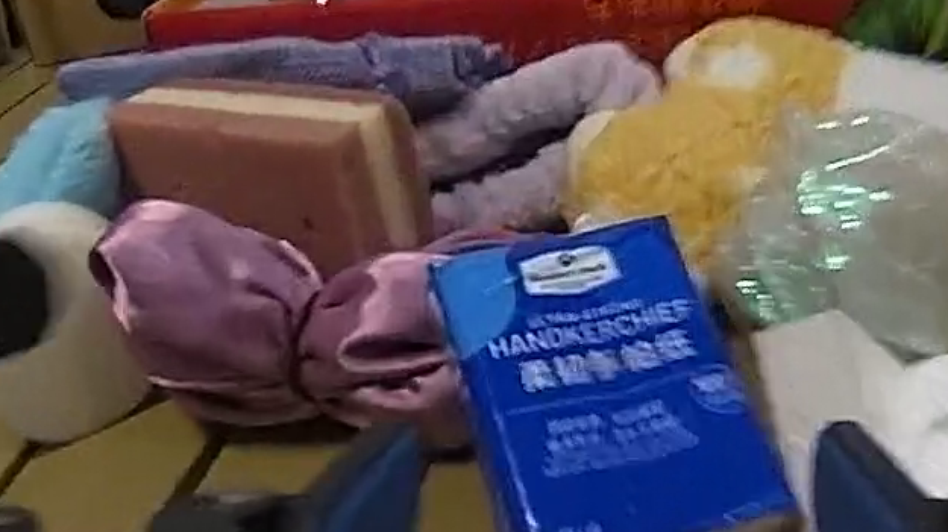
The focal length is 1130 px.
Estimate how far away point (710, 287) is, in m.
0.241
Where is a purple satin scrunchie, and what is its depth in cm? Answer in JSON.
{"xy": [231, 320], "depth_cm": 24.4}
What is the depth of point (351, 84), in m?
0.305
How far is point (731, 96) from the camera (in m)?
0.292
